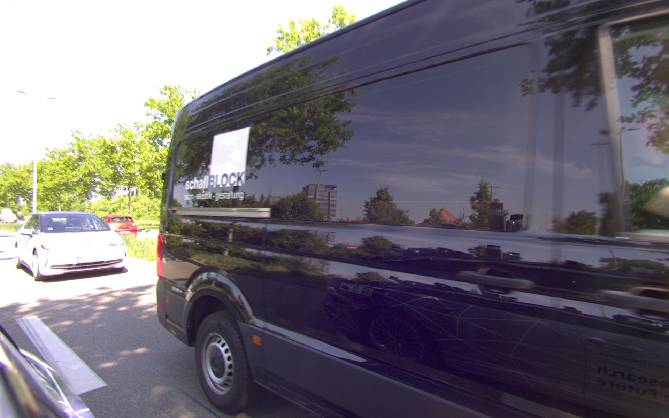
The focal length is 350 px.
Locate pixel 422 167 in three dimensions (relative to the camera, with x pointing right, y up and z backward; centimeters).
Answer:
(42, 17, -156)

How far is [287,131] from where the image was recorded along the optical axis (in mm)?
2207

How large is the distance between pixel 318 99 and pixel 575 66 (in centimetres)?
115

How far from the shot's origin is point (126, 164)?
35.5 meters

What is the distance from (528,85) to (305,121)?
1.15 m

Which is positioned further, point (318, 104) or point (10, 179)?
point (10, 179)

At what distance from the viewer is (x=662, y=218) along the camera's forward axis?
106 centimetres

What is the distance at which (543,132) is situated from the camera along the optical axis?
129cm

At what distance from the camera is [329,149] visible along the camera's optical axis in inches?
78.8

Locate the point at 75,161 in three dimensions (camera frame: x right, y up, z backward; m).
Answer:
(-34.08, 6.11, -46.69)

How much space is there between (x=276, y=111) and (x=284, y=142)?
23 cm

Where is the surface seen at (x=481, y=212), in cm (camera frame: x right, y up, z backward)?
(60, -2, -137)

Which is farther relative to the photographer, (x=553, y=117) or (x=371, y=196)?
(x=371, y=196)

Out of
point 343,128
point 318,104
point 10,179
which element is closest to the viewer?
point 343,128

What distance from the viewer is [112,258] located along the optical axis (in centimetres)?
833

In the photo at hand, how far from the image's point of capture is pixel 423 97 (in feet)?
5.02

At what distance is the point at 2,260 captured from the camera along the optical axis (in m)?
11.1

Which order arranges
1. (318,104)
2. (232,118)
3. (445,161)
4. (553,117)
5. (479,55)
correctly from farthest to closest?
(232,118) > (318,104) > (479,55) > (445,161) > (553,117)

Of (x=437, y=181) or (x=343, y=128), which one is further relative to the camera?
(x=343, y=128)

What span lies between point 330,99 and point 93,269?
8860mm

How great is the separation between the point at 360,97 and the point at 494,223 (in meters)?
0.95

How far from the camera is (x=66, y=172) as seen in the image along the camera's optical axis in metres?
46.1

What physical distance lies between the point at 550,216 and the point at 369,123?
0.97 meters
